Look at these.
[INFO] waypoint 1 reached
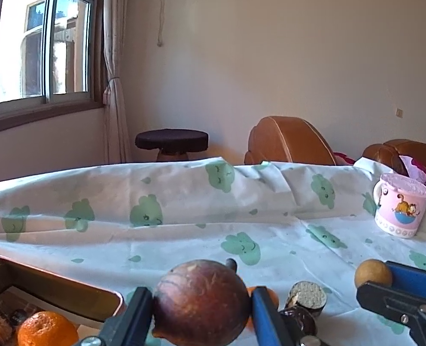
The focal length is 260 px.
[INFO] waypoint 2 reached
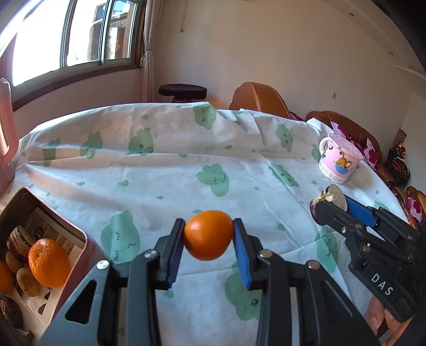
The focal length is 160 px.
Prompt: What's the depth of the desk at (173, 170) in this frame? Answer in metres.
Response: 0.227

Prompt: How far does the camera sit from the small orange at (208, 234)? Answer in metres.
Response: 0.099

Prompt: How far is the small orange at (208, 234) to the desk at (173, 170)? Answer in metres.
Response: 0.146

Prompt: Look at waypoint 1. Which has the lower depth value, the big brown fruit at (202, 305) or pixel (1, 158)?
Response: big brown fruit at (202, 305)

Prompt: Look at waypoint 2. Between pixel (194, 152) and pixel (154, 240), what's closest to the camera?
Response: pixel (154, 240)

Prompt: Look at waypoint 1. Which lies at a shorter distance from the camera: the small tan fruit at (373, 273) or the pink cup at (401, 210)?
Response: small tan fruit

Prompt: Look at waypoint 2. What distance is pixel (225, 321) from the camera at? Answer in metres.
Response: 0.095

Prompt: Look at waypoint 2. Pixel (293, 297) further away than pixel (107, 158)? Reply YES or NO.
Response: NO

